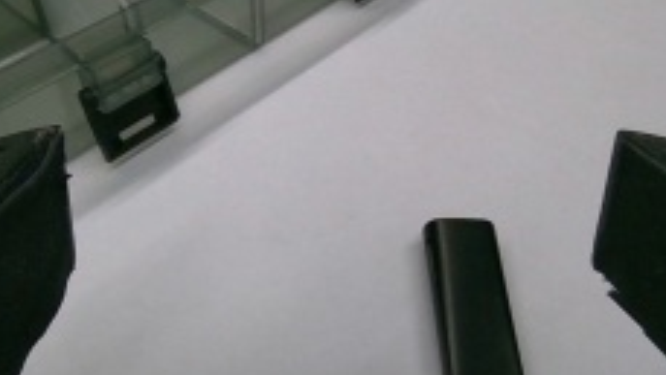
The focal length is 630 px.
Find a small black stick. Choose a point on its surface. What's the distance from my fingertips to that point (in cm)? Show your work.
Where the fingertips would meet: pixel (348, 196), depth ≈ 11.2 cm
Small black stick: pixel (478, 344), depth ≈ 13.8 cm
Ahead = object depth - fingertip depth = 13.8 - 11.2 = 2.6 cm
Right of the fingertips ≈ 3.1 cm
Down from the fingertips ≈ 3.4 cm
Straight-line distance = √(ahead² + right² + down²) = √(2.6² + 3.1² + 3.4²) = 5.3 cm
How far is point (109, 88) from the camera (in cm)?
17.5
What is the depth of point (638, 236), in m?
0.087
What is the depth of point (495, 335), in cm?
14.0
